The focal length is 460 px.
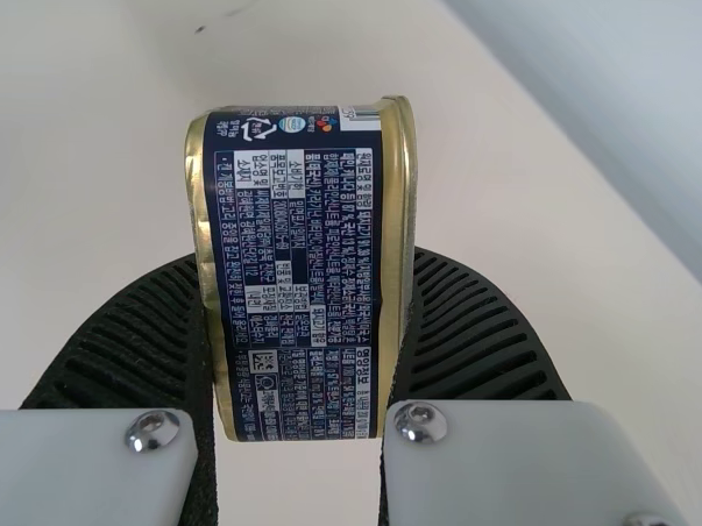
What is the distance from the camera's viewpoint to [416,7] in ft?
1.53

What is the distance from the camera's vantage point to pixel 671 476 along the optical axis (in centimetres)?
35.2

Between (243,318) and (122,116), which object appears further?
(122,116)

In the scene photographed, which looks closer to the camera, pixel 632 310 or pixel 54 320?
pixel 54 320

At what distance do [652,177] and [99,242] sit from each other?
0.49 meters

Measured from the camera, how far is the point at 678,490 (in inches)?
13.76

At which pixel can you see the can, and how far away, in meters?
[303,276], 0.096 meters

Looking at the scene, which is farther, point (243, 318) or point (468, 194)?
point (468, 194)

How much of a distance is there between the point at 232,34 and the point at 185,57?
5.0cm

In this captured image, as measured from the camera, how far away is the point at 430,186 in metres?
0.40

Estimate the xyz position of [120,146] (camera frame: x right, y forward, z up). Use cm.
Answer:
(-18.9, 36.8, 9.6)

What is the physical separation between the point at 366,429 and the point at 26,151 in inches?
15.01

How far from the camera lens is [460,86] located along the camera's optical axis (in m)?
0.44

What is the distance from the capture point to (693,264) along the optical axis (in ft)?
1.47

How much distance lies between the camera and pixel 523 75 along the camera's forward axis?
466mm

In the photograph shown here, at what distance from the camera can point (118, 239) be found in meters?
0.35

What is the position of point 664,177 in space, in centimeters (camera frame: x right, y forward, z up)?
(29.1, 42.3, 8.0)

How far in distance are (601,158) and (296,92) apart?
0.31 meters
